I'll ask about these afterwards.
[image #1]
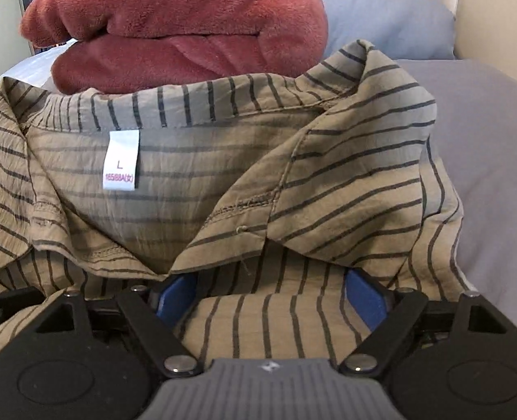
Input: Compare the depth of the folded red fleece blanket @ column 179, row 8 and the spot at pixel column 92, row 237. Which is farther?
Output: folded red fleece blanket @ column 179, row 8
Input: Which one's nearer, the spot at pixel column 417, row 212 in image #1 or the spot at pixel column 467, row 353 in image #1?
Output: spot at pixel column 467, row 353 in image #1
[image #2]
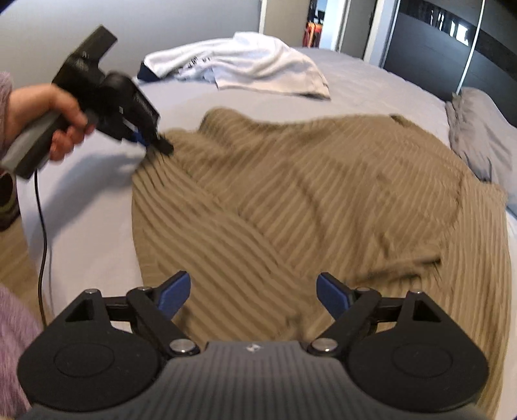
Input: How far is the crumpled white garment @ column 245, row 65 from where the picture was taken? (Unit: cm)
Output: 49.9
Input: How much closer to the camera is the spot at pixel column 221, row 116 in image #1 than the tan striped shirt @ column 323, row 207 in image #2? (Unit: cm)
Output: 14.7
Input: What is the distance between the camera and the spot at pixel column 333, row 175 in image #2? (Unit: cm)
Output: 31.0
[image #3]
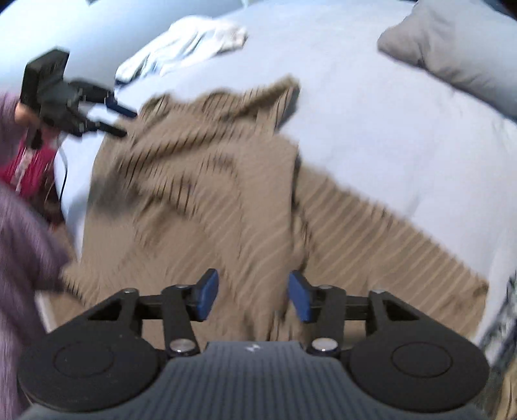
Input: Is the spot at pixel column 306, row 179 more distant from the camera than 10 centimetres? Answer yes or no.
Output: Yes.
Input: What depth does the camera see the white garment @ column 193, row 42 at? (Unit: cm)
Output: 59.2
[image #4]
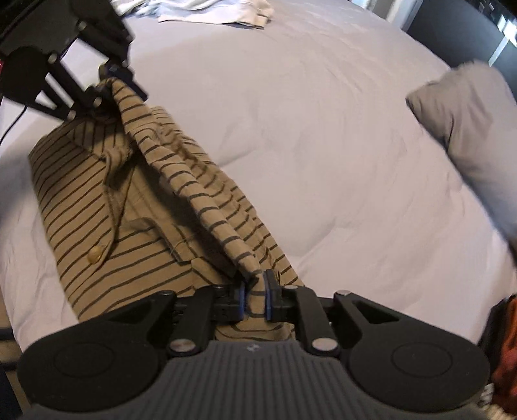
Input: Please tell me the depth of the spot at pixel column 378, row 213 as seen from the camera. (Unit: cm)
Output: 29.0
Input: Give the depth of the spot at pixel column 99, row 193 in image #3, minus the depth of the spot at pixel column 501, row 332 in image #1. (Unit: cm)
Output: 33.9
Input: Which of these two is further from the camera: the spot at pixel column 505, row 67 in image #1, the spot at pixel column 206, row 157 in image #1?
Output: spot at pixel column 505, row 67 in image #1
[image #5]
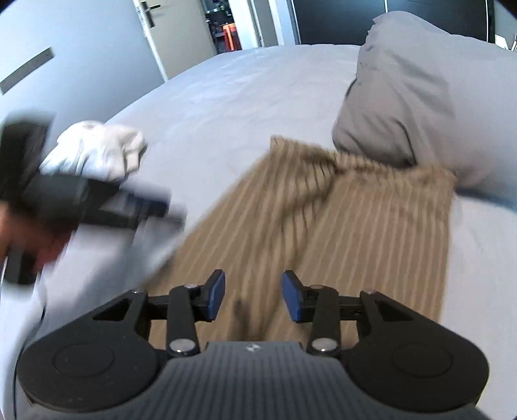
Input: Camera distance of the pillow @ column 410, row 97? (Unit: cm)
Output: 29.2
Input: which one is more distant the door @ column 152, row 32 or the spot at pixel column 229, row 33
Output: spot at pixel column 229, row 33
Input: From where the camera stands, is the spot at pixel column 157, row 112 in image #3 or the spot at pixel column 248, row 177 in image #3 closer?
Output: spot at pixel column 248, row 177 in image #3
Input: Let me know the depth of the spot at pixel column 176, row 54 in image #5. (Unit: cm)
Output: 164.2
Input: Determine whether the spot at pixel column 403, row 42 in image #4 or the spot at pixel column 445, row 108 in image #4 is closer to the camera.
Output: spot at pixel column 445, row 108 in image #4
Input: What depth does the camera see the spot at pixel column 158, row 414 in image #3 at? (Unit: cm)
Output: 3.2
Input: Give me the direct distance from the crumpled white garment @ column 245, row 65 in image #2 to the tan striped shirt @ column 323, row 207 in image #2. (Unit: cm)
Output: 43.6
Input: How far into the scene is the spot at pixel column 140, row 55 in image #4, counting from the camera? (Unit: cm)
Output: 38.8
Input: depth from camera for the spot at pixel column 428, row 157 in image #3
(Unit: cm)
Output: 27.2
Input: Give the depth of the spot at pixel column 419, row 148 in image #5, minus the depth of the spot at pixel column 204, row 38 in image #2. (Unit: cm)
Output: -108.3
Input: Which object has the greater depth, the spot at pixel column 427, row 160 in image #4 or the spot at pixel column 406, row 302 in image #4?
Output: spot at pixel column 427, row 160 in image #4
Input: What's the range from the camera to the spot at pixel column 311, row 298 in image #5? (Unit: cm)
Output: 9.4
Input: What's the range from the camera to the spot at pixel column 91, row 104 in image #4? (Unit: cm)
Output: 15.0
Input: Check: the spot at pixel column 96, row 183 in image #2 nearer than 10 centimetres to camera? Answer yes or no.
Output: No.
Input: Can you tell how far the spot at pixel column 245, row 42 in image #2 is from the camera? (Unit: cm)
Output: 52.1
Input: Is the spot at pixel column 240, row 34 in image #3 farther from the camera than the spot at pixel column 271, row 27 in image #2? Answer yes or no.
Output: No.
